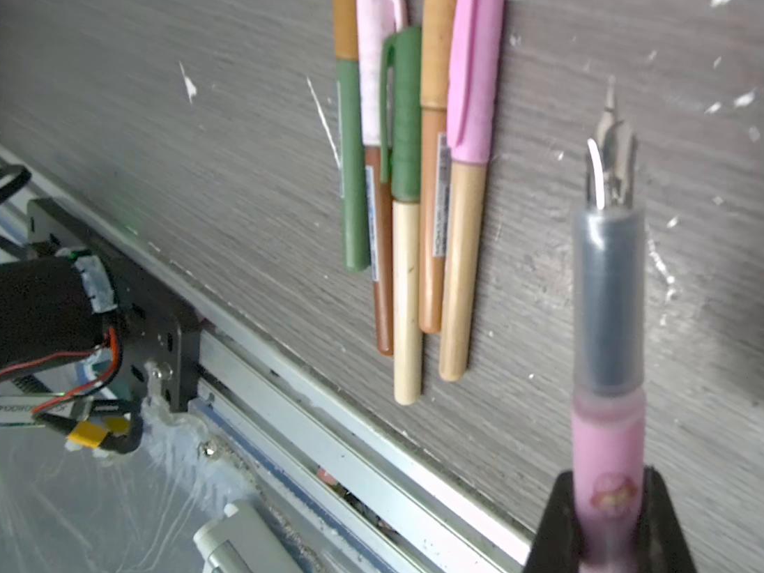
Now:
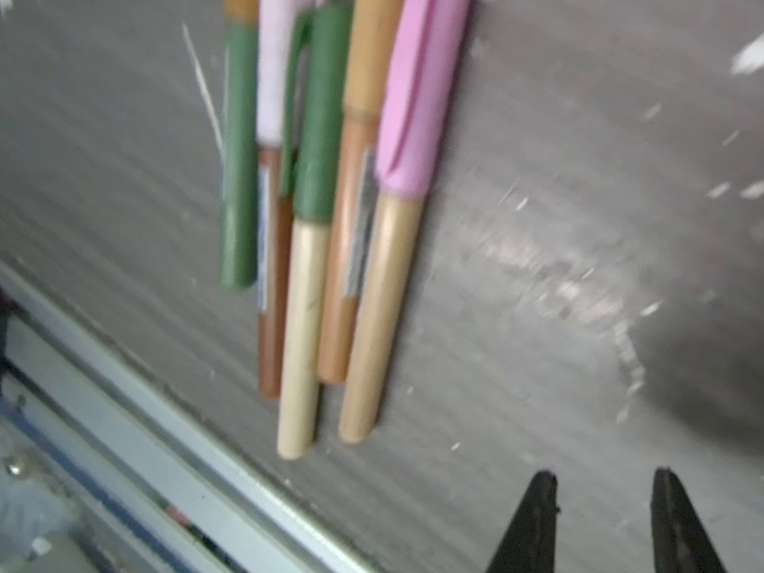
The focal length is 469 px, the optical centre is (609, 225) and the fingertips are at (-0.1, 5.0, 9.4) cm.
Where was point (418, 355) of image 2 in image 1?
[494, 301]
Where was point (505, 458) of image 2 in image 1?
[570, 380]
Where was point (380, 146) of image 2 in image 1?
[449, 127]
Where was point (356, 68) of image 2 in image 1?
[427, 73]
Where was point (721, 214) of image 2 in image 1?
[718, 128]
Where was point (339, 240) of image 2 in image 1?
[427, 211]
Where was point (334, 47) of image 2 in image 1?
[411, 62]
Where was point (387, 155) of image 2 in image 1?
[454, 133]
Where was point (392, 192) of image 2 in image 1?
[461, 163]
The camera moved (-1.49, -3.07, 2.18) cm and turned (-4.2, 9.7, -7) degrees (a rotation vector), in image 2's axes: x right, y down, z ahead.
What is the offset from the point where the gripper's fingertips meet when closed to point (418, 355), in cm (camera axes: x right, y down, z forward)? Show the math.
Match in image 1: (494, 301)
Lens distortion: small
Corrected for the turn = (494, 301) rotated by (4.2, -9.7, 7) degrees = (400, 249)
Parallax in y = 249 − 355 = -106 px
Pixels from centre = 249 − 225 = 24 px
Depth = (focal length × move down − pixels from centre × move ahead) ÷ parallax = (469 × (-3.07) − 24 × 2.18) ÷ (-106) = (-1439.83 − 52.32) ÷ (-106) = -1492.15 ÷ (-106) = 14.1 cm
Right of the camera ≈ -5.7 cm
Down from the camera ≈ 3.6 cm
From the fingertips = (right, down, depth) − fingertips = (-5.7, 3.6, 14.1) − (-0.1, 5.0, 9.4) = (-5.6, -1.4, 4.7) cm
Between the fingers? no
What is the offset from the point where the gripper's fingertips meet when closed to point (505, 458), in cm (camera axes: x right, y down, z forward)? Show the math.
Match in image 1: (570, 380)
Lens distortion: small
Corrected for the turn = (570, 380) rotated by (4.2, -9.7, 7) degrees = (473, 336)
Parallax in y = 336 − 458 = -122 px
Pixels from centre = 336 − 225 = 111 px
Depth = (focal length × move down − pixels from centre × move ahead) ÷ parallax = (469 × (-3.07) − 111 × 2.18) ÷ (-122) = (-1439.83 − 241.98) ÷ (-122) = -1681.81 ÷ (-122) = 13.8 cm
Right of the camera ≈ -3.1 cm
Down from the camera ≈ 6.4 cm
From the fingertips = (right, down, depth) − fingertips = (-3.1, 6.4, 13.8) − (-0.1, 5.0, 9.4) = (-3.0, 1.4, 4.4) cm
Between the fingers? no
